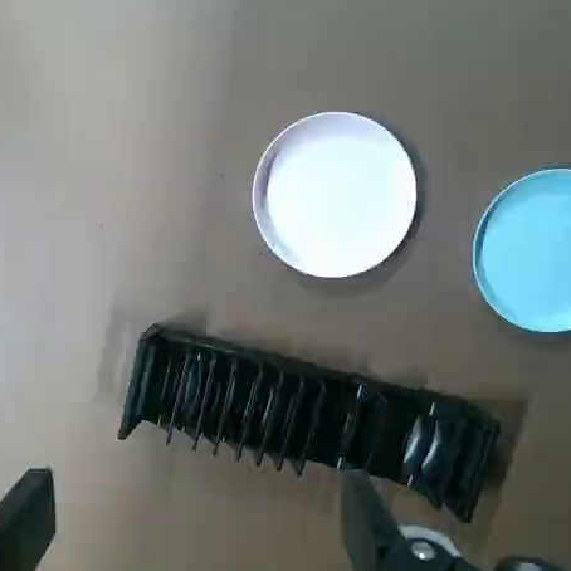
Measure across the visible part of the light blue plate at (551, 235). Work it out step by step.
True size ≈ 18.6 cm
Edge pixels: (550, 170), (550, 331)
Apparent size = 331 - 170 = 161 px
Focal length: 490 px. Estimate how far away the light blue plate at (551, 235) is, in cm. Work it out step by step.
Depth = focal length · true size / apparent size = 490 · 18.6 / 161 = 56.6 cm
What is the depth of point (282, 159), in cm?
56.6
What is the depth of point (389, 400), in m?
0.572
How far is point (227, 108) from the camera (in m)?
0.562
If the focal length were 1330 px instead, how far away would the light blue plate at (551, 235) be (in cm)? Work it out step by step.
Depth = focal length · true size / apparent size = 1330 · 18.6 / 161 = 153.7 cm
